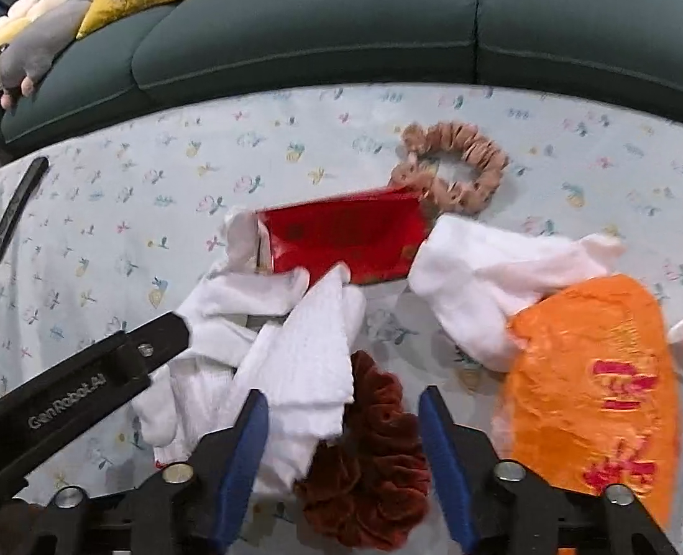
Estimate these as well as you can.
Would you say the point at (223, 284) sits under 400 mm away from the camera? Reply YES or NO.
YES
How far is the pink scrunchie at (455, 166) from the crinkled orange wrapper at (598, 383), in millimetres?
~164 mm
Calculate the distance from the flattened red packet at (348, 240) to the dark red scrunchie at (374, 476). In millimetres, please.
~123 mm
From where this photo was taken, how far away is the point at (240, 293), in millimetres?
~200 mm
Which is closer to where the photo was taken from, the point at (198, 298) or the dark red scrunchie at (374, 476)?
the dark red scrunchie at (374, 476)
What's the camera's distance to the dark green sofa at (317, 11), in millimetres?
~552 mm
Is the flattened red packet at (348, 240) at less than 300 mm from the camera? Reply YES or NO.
YES
